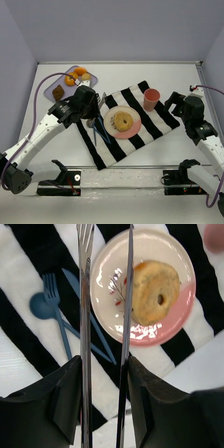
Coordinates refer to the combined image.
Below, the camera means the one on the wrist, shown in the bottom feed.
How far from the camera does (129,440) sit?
407mm

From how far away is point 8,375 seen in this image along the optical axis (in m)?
0.312

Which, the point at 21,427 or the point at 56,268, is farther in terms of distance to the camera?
the point at 56,268

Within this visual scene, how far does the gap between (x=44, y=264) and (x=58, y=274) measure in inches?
0.96

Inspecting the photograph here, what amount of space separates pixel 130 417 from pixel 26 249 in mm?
368

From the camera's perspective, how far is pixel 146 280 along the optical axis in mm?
280

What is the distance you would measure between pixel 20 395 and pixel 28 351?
250 mm

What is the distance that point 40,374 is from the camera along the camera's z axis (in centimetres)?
32.1

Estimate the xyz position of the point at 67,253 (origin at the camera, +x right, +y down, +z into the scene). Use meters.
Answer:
(-0.071, -0.131, 0.294)

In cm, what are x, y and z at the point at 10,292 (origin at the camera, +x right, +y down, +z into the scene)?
(-15.3, -6.4, 27.8)

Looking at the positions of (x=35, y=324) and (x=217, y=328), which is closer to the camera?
(x=35, y=324)

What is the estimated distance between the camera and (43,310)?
29.6cm

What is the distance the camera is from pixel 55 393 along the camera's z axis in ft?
0.257

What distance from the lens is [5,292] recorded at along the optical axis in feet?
0.901

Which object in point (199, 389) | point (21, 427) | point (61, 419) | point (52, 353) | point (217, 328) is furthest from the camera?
point (199, 389)

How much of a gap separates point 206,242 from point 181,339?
7.66 inches

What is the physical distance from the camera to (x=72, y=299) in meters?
0.309
